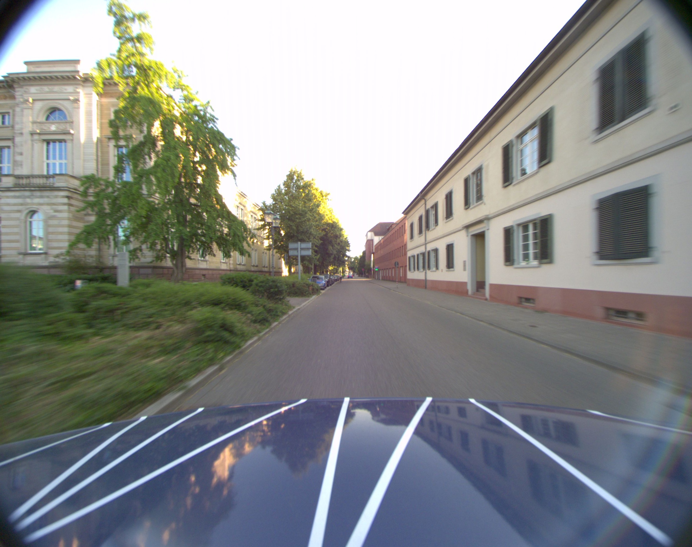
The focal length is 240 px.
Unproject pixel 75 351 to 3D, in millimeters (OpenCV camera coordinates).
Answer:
(-5035, 1399, 4499)

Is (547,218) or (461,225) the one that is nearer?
(547,218)

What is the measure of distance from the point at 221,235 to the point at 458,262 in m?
16.8

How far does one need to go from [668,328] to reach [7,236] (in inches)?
1449

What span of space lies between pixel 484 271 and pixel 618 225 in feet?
24.8

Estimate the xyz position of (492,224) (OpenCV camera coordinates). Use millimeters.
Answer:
(6725, -2392, 11234)

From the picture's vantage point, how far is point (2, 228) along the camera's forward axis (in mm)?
19231

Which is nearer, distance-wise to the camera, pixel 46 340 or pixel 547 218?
pixel 46 340

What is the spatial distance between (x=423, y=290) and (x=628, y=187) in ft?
47.1

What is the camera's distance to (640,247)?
5.51 metres

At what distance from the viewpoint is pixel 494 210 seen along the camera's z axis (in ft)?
36.3

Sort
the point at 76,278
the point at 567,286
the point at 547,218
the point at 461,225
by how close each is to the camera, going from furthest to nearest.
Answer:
the point at 76,278 → the point at 461,225 → the point at 547,218 → the point at 567,286

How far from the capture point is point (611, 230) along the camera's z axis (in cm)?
611

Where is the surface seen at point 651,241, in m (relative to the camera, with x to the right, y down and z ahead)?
(6.72, -0.77, 5.36)

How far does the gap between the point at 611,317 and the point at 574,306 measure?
0.89 meters

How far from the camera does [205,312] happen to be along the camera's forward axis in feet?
21.0

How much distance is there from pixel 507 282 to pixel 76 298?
1441 cm

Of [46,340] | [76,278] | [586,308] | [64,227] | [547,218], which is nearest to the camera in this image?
[46,340]

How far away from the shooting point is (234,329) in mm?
5839

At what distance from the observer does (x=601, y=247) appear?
6.45 metres

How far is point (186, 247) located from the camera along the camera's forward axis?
16.2 meters

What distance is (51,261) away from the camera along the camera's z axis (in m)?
19.4
